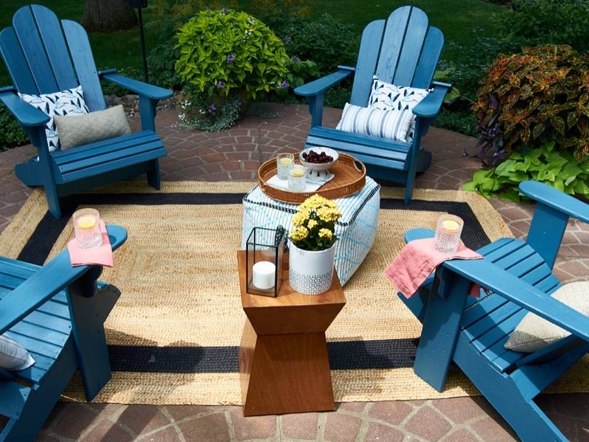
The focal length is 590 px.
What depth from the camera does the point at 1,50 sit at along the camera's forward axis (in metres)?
3.65

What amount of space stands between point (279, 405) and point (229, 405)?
8.2 inches

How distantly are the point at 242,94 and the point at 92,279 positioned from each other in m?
3.17

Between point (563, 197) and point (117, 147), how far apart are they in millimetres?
2565

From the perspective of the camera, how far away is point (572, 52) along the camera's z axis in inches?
152

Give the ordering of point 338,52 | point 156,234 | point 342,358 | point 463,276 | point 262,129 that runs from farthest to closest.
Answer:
1. point 338,52
2. point 262,129
3. point 156,234
4. point 342,358
5. point 463,276

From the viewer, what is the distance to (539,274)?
2.54m

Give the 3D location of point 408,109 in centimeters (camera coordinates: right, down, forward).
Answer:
(76, -75, 396)

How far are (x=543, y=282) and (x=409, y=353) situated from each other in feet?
2.12

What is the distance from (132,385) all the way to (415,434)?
1.13 meters

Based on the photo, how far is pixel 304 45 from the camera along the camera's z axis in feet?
19.2

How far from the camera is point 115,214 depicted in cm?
368

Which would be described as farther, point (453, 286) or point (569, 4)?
point (569, 4)

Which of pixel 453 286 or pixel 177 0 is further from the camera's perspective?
pixel 177 0

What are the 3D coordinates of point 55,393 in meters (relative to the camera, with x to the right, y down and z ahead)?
(-0.85, 0.62, 2.08)

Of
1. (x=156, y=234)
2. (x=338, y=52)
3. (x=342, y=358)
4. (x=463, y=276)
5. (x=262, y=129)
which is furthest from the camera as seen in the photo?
(x=338, y=52)

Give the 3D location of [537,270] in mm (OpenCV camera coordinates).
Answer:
(1043, 213, 2552)

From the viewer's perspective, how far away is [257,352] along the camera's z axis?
2.14m

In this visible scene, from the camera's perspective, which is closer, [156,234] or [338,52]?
[156,234]

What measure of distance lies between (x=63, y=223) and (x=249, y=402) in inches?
76.4

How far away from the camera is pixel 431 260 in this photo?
2.09 metres

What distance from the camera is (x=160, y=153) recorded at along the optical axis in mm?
3740

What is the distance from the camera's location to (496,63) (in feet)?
13.2
